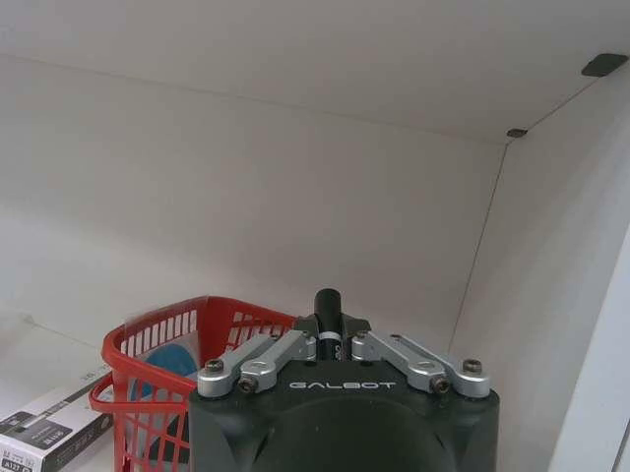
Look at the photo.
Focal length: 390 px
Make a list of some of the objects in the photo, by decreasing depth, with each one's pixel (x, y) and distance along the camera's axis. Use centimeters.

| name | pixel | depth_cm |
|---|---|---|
| blue round object | [173, 358] | 34.9 |
| white box | [52, 429] | 29.7 |
| red plastic basket | [148, 404] | 23.1 |

